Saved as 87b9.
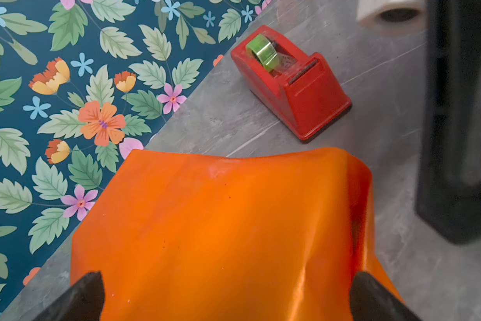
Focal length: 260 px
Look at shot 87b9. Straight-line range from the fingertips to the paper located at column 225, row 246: 5 cm.
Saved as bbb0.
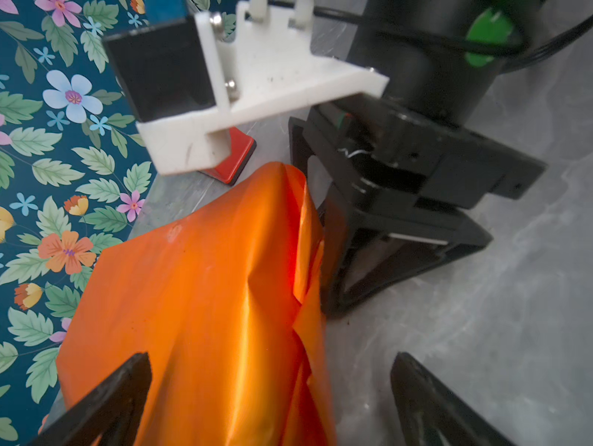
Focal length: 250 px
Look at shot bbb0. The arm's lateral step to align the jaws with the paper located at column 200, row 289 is 3 cm left.
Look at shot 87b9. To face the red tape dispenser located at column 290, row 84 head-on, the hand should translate 6 cm right and 2 cm up.
